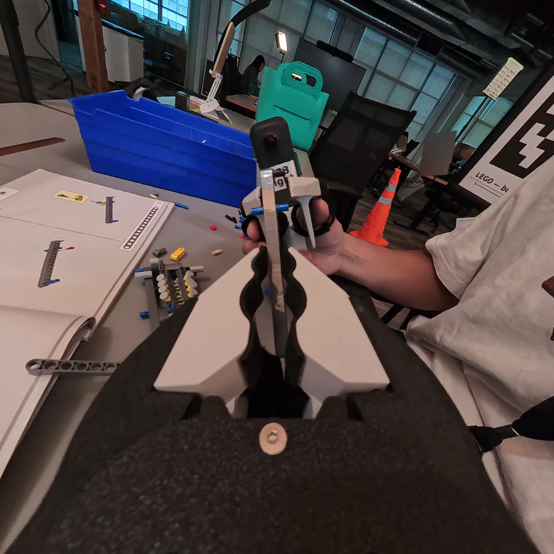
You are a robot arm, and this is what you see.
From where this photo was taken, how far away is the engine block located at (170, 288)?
Approximately 231 mm.
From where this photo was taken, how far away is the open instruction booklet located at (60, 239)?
Approximately 266 mm.
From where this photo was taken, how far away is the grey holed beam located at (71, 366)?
Approximately 154 mm.
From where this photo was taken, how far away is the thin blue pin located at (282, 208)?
Approximately 159 mm.
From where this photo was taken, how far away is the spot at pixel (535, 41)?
Approximately 3688 mm.
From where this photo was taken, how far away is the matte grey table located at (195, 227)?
Approximately 378 mm.
